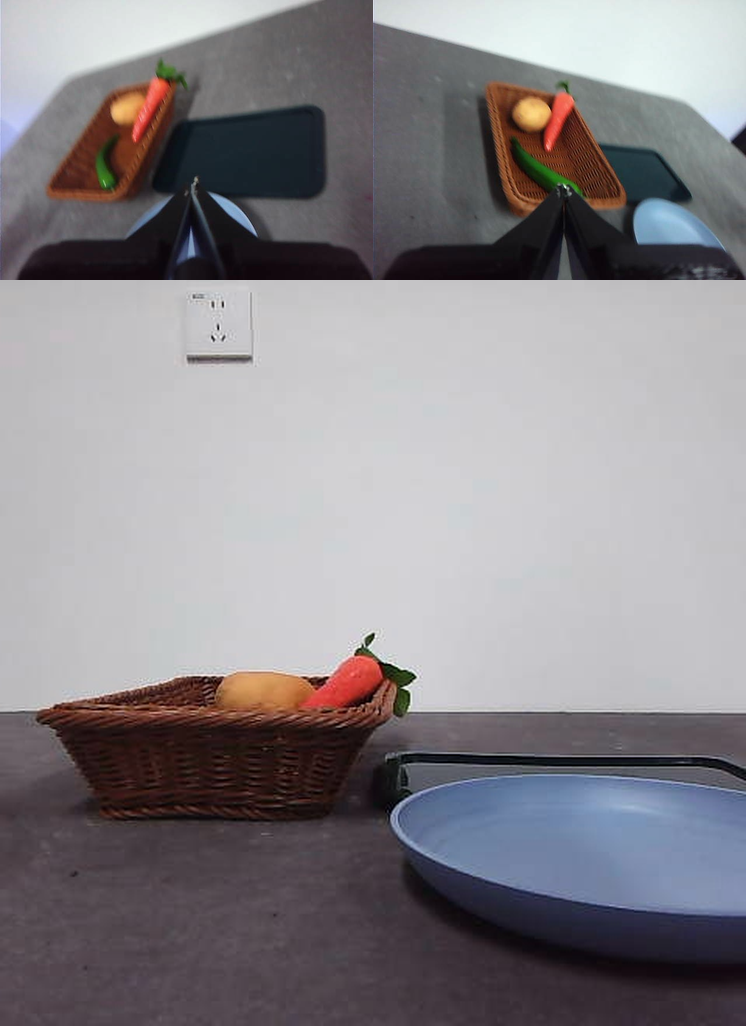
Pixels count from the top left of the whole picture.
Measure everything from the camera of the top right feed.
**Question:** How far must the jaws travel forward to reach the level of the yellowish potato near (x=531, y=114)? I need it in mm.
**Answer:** 344mm

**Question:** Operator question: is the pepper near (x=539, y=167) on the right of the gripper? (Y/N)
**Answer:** N

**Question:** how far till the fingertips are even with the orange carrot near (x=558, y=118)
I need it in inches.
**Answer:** 15.1in

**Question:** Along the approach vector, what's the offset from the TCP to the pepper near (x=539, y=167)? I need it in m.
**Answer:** 0.257m

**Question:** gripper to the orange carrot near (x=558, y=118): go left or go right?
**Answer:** left

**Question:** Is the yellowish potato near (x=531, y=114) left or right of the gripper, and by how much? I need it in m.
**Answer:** left: 0.058m

